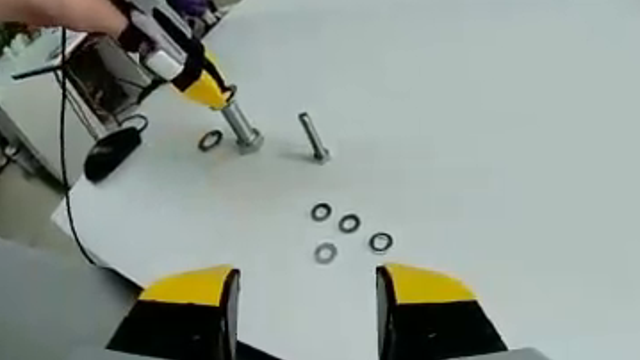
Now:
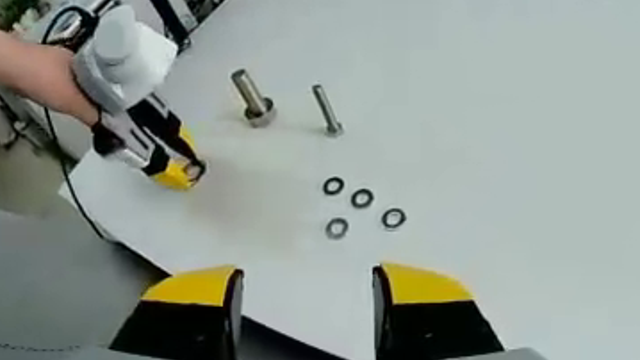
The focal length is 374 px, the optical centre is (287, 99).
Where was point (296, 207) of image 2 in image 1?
[284, 232]
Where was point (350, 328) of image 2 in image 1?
[342, 350]
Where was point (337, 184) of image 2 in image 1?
[325, 210]
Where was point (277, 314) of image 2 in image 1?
[269, 337]
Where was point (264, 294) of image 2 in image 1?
[256, 315]
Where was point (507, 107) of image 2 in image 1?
[492, 127]
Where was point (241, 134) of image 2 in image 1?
[229, 162]
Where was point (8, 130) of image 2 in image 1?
out of view
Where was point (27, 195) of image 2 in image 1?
[18, 222]
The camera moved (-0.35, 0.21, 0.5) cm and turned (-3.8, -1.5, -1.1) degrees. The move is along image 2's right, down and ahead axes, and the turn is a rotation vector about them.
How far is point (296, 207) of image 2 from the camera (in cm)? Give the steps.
Same point in image 1: (284, 232)
Lens distortion: too large to triangulate
Estimated depth ~ 31.8 cm
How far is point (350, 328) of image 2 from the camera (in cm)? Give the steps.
Same point in image 1: (342, 350)
Lens distortion: too large to triangulate
Estimated depth ~ 22.0 cm
